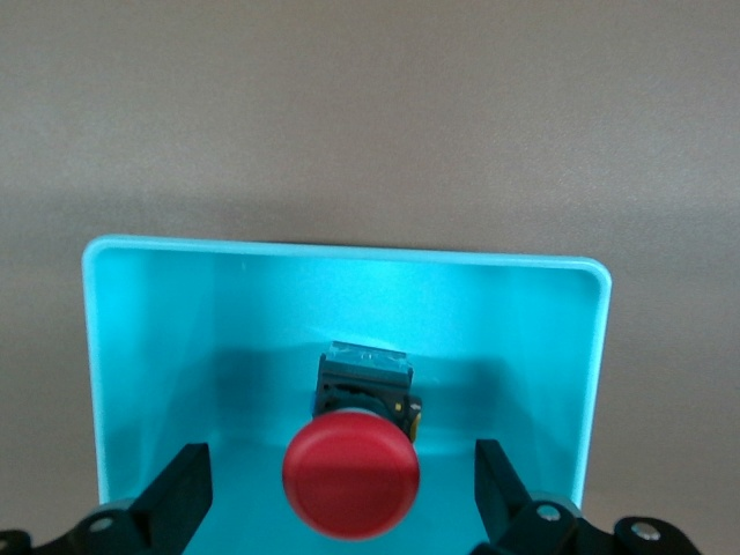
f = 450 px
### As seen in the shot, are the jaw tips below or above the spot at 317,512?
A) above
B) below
A)

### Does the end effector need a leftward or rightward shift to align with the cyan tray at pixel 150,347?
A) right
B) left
B)

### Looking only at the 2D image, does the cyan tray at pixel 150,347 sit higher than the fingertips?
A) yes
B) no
A)

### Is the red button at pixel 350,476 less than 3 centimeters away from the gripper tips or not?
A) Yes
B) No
B)

